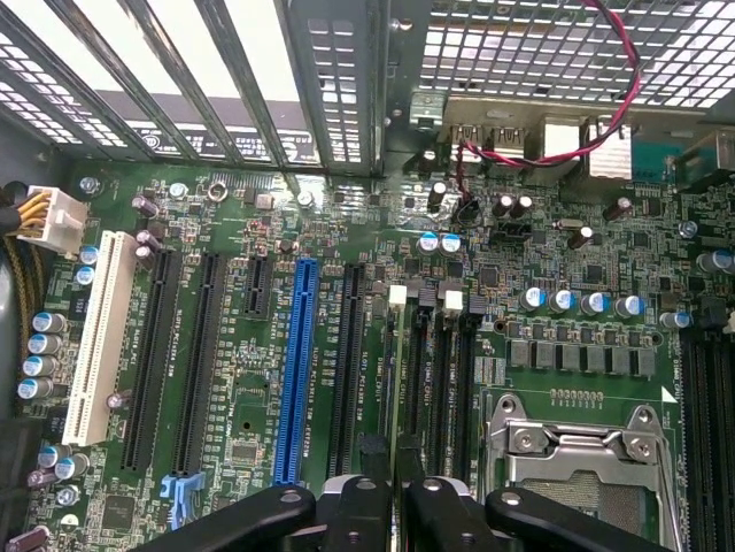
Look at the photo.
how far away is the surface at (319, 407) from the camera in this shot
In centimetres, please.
19 cm.
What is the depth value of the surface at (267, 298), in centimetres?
19 cm.
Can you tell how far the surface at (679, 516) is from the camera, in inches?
7 in.
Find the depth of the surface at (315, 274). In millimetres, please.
191 mm.
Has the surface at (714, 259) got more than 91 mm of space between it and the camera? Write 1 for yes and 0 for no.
1
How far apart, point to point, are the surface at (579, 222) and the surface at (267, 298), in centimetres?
14 cm.
